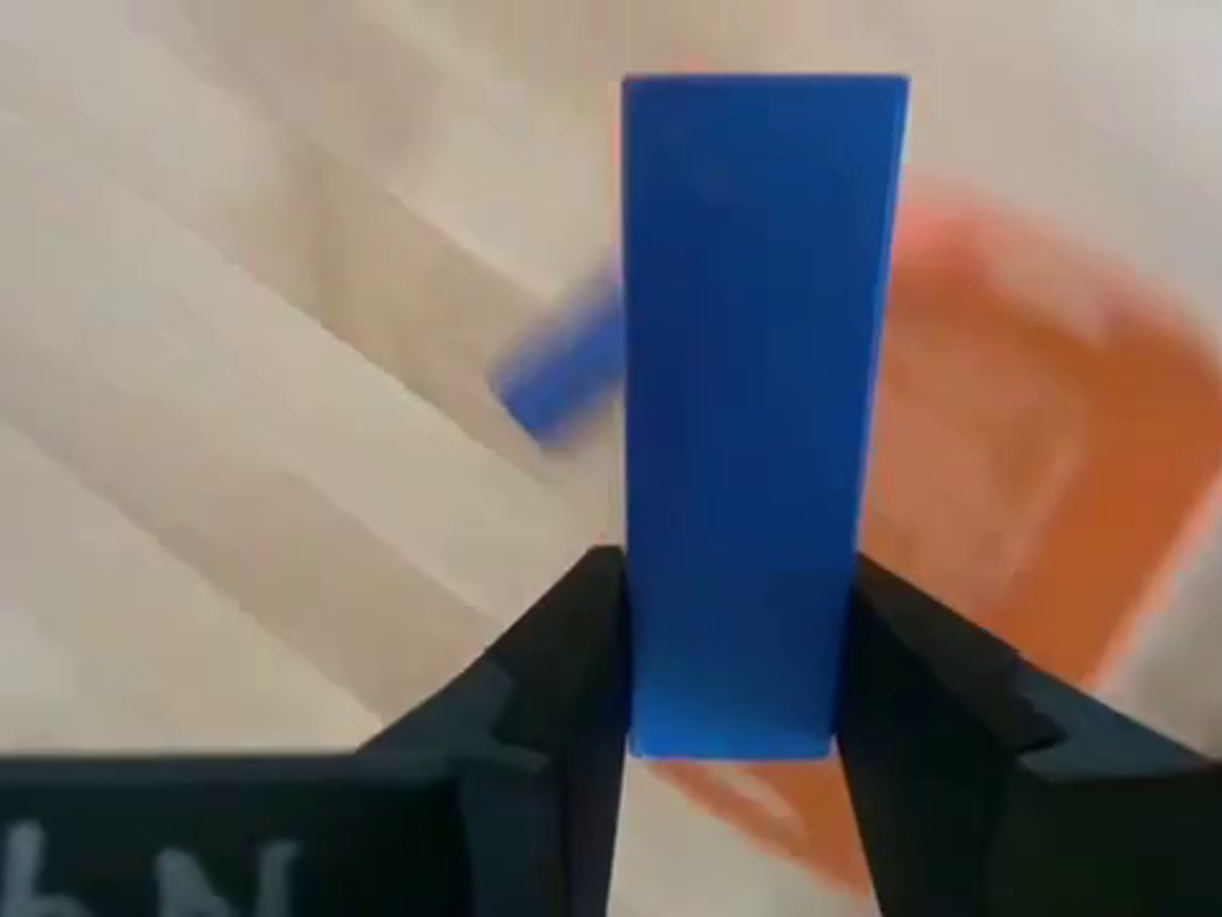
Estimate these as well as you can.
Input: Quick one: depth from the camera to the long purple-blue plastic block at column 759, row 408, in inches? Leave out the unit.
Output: 3.2
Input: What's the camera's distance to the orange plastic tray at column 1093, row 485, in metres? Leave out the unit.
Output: 0.217
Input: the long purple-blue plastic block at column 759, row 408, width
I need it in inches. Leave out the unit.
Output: 0.9
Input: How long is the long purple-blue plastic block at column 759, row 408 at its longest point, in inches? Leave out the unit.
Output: 2.8
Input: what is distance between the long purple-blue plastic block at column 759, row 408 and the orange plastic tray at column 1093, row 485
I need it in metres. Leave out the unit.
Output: 0.174
